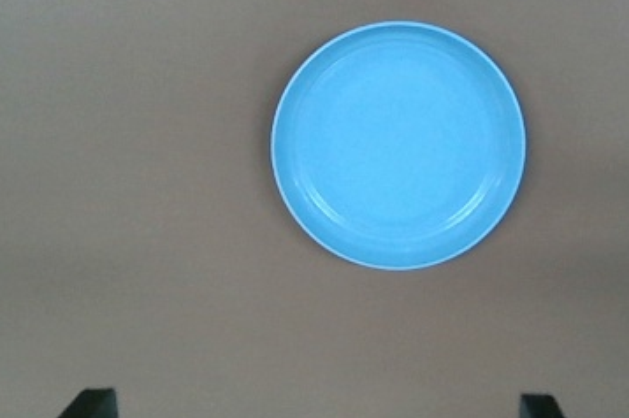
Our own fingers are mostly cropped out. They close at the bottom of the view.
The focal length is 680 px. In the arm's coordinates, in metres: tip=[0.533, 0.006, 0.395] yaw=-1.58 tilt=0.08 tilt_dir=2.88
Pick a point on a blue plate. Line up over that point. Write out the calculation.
Blue plate: pixel (397, 129)
Spot straight below the gripper: (361, 142)
Offset right in the picture ≈ 0.030 m
Offset up in the picture ≈ 0.010 m
Picture right, in the arm's axes = (cos(yaw), sin(yaw)) = (cos(-1.58), sin(-1.58)) = (-0.009, -1.000)
Picture up, in the arm's axes = (-sin(yaw), cos(yaw)) = (1.000, -0.009)
Move = offset right · picture right + offset up · picture up = 0.030 · (-0.009, -1.000) + 0.010 · (1.000, -0.009) = (0.010, -0.030) m
New position = tip + move = (0.533, 0.006) + (0.010, -0.030) = (0.543, -0.024) m
Length of the move = √(0.010² + (-0.030)²) = 0.032 m
Lined up to begin with (within 0.02 m)? 0.032 ≥ 0.02, so no
